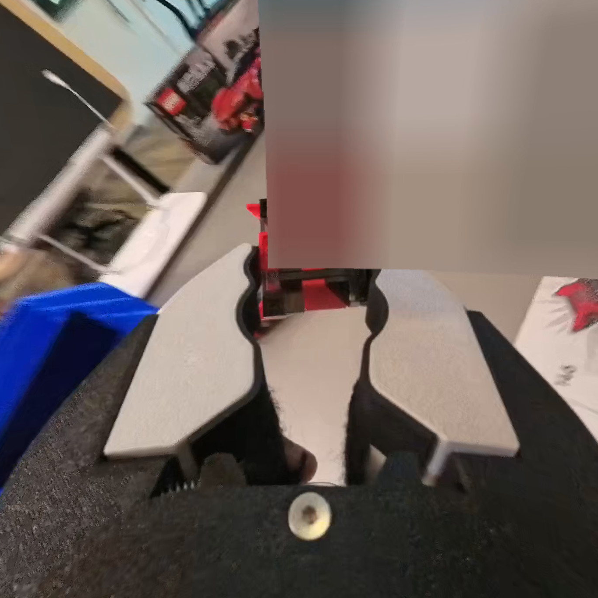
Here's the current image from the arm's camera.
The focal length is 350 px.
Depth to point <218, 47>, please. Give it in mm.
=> around 519 mm
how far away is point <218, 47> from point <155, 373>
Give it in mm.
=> around 607 mm
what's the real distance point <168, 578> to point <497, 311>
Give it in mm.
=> around 236 mm
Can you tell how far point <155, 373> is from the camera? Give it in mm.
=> around 79 mm
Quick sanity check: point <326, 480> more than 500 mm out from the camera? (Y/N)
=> N
